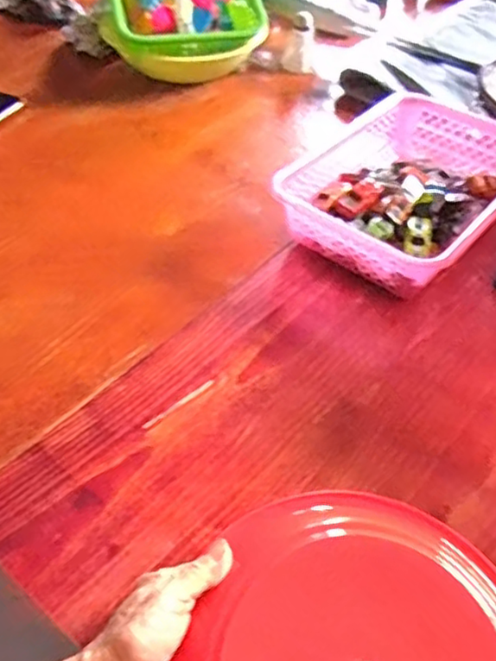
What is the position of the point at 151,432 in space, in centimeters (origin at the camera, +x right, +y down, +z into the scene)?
(-8.4, 8.9, 55.1)

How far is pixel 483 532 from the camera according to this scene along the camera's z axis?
486 mm

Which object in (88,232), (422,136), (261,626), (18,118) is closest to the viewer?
(261,626)

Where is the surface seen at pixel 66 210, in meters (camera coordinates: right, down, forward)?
(-0.218, -0.144, 0.768)

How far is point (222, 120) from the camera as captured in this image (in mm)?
924

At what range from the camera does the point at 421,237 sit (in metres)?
0.683

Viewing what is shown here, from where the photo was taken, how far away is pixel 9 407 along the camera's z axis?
572mm

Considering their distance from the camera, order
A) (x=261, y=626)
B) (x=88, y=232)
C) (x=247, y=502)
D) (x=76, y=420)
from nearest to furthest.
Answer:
(x=261, y=626)
(x=247, y=502)
(x=76, y=420)
(x=88, y=232)

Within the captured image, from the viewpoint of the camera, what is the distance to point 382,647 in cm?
39.1

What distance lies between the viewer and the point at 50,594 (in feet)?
1.489

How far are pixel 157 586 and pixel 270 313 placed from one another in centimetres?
31.9

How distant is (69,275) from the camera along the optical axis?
0.683 metres

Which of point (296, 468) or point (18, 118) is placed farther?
point (18, 118)

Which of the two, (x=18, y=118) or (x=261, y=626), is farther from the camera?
(x=18, y=118)

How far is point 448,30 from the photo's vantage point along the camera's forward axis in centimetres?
115.7

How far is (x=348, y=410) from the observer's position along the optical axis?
56.7cm

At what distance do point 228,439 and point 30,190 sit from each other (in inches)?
17.48

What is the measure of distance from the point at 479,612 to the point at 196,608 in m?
0.186

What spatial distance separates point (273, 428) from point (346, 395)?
0.078 m

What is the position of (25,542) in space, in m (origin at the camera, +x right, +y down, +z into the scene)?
(-0.169, 0.161, 0.482)

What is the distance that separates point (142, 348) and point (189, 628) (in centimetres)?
28.7

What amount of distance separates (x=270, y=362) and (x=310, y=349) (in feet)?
0.144

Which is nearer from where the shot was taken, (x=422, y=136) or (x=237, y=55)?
(x=422, y=136)
